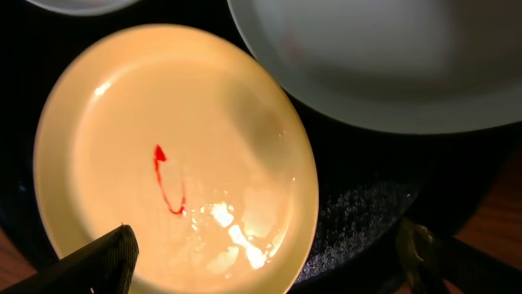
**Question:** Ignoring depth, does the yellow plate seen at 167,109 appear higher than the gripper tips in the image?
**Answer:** Yes.

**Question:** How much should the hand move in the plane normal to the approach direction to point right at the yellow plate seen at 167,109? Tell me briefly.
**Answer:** Move the gripper 57 millimetres left and 23 millimetres up.

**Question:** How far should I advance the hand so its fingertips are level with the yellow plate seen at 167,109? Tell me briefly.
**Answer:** 87 millimetres or so.

